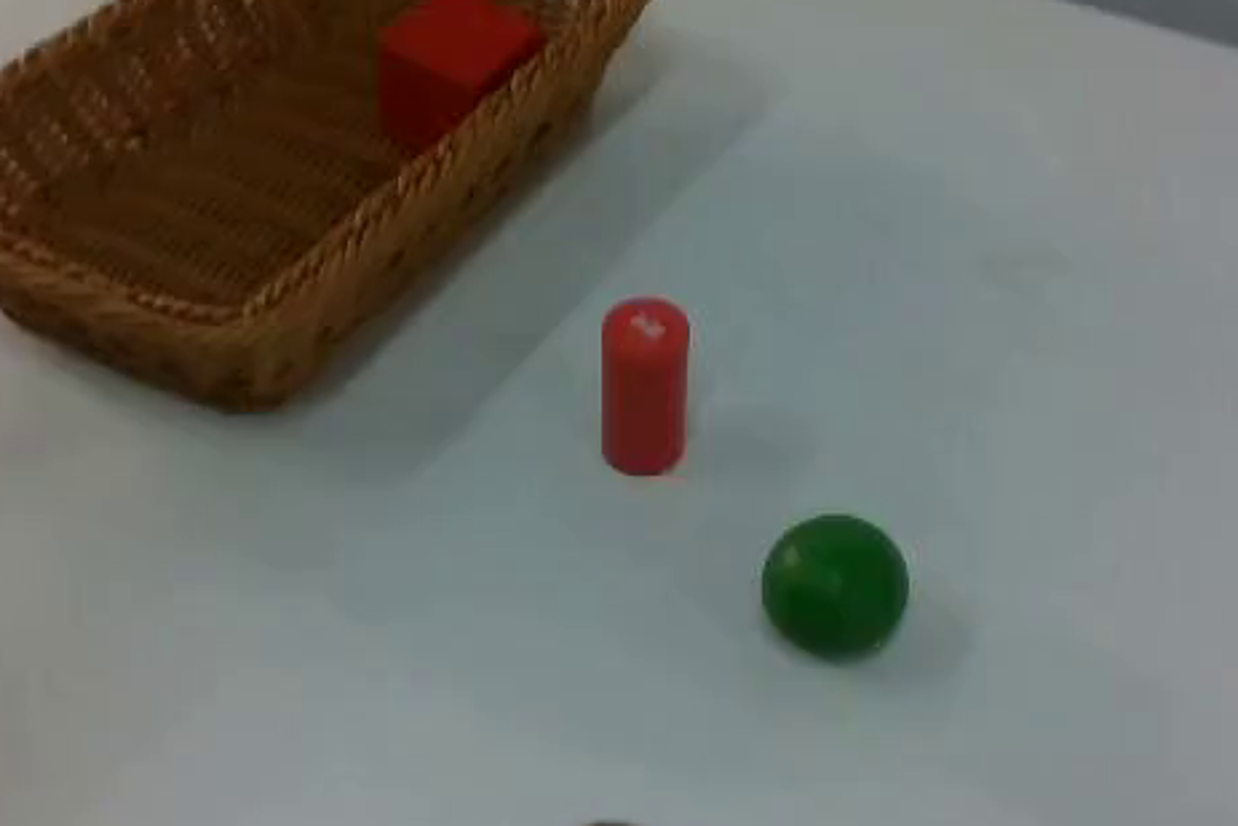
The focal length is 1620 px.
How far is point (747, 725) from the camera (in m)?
0.491
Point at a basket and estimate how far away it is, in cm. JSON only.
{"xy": [62, 287], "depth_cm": 54.7}
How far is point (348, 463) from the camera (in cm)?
57.4
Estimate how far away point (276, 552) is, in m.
0.547
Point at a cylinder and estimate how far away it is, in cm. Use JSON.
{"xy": [643, 383], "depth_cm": 52.8}
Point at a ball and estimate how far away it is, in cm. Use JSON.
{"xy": [832, 584], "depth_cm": 48.3}
